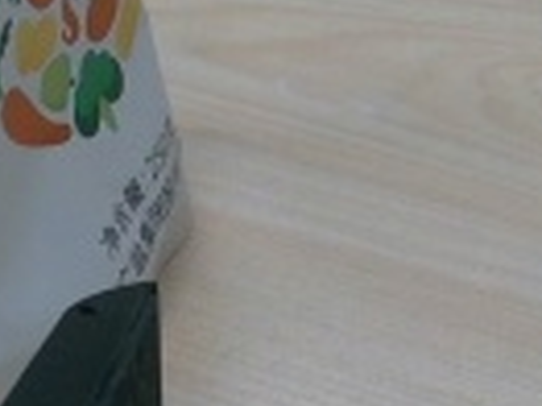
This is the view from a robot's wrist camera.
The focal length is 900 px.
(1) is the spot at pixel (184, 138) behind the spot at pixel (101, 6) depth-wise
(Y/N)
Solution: Y.
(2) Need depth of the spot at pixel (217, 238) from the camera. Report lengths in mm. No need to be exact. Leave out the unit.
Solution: 194
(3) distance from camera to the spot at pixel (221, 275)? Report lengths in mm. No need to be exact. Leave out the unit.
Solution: 186
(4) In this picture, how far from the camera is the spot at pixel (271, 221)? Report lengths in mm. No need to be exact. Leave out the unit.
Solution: 196
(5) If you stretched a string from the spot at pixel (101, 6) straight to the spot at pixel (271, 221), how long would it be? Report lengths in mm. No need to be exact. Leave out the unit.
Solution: 64
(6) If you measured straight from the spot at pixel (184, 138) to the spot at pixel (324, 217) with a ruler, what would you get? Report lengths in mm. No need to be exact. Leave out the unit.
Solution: 44
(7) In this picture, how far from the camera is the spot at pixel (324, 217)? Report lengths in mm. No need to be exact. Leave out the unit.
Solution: 195
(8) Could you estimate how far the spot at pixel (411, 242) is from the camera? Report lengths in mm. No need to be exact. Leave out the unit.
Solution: 188
